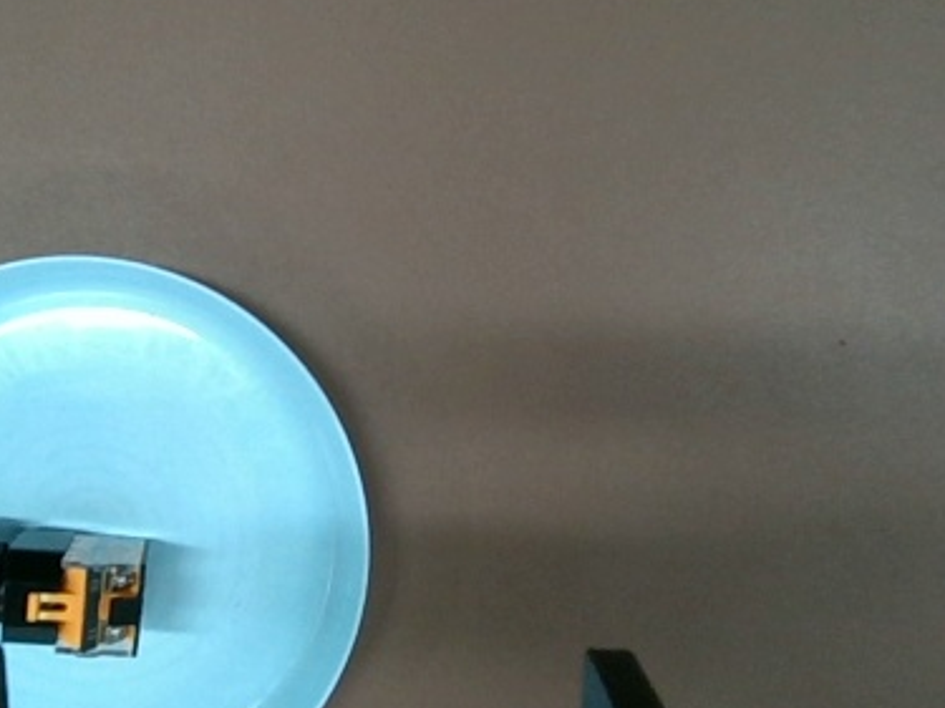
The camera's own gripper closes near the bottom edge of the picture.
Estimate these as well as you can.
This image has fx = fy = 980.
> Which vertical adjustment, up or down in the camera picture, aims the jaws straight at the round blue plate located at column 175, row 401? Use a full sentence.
Go up to aim at the round blue plate located at column 175, row 401.
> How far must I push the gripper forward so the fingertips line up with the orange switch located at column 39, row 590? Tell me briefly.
Close to 4.9 in.
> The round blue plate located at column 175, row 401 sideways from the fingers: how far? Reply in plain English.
For the round blue plate located at column 175, row 401: 1.9 in left.
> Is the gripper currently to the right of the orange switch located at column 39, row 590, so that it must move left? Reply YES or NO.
YES.
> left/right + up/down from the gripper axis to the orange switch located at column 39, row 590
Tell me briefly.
Go 3.3 in left and 1.0 in down.
